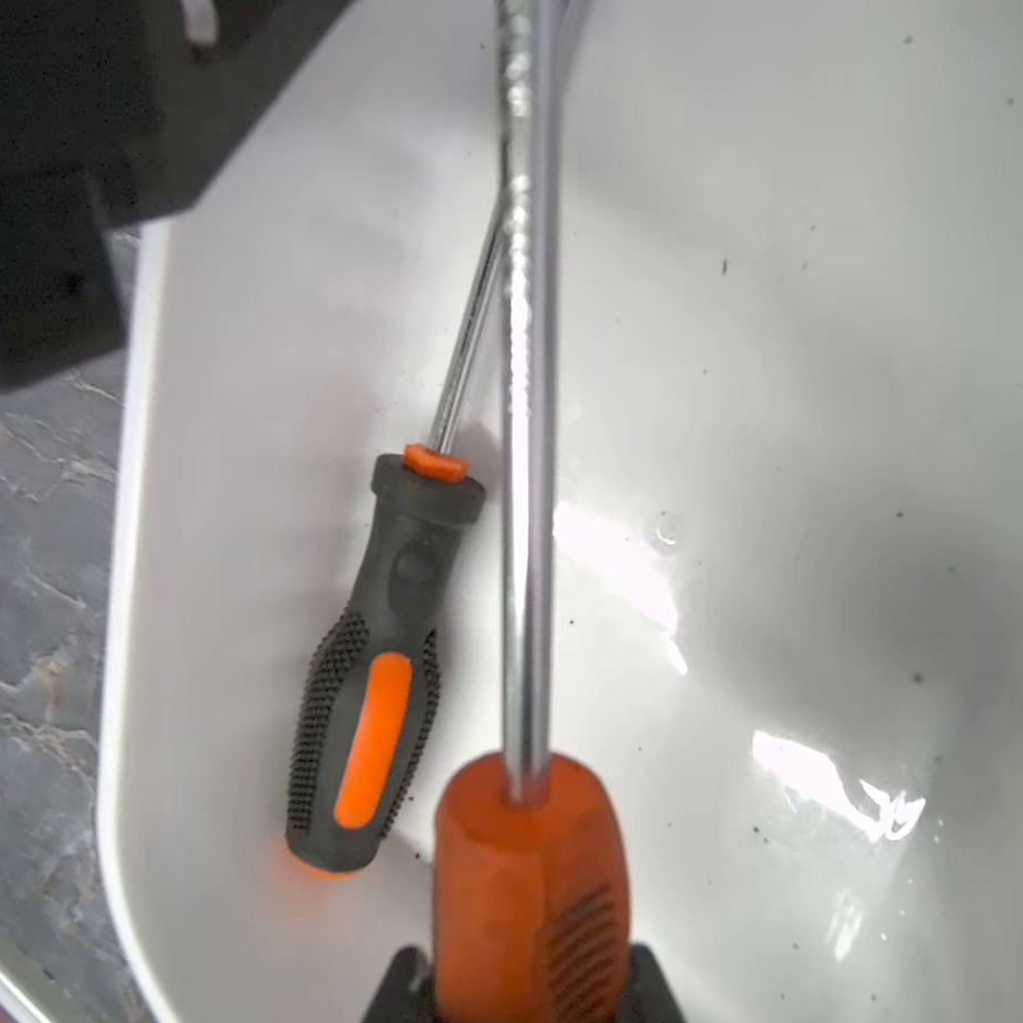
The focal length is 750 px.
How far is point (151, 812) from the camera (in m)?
0.155
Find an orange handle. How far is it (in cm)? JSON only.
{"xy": [532, 907], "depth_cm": 7.3}
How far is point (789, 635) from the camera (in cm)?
16.7
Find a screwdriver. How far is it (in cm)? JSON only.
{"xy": [368, 707], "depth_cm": 16.4}
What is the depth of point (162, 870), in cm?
15.7
